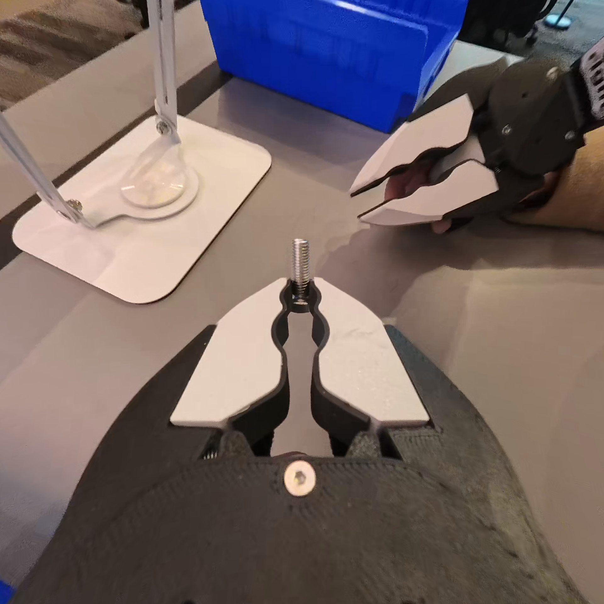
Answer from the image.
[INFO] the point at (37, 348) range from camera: 7.6 inches.
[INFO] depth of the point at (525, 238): 10.5 inches.
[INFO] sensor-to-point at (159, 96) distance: 9.9 inches.
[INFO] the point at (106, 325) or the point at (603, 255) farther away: The point at (603, 255).
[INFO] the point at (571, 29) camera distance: 94.3 inches.
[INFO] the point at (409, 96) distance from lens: 11.1 inches.
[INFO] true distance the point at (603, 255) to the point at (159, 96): 18.9 inches.
